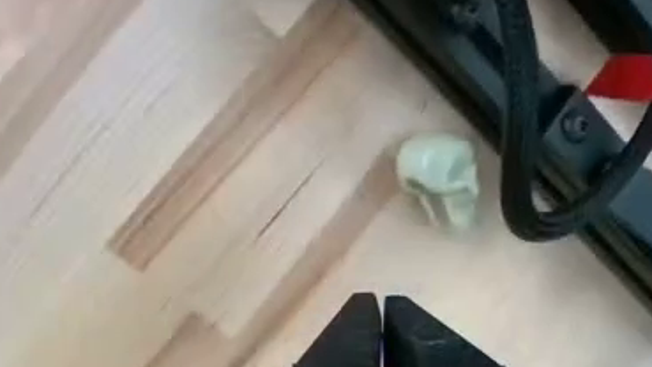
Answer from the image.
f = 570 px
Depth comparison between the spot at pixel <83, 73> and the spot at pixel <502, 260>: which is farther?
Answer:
The spot at pixel <502, 260> is further away.
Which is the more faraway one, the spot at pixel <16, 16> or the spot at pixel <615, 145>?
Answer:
The spot at pixel <615, 145> is further away.
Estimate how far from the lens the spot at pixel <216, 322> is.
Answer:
The spot at pixel <216, 322> sits about 0.159m away.
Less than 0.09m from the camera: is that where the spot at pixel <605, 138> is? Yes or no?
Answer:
No
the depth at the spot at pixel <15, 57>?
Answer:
Estimated at 0.143m.
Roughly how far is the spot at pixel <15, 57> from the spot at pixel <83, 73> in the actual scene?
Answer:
Around 0.016m.
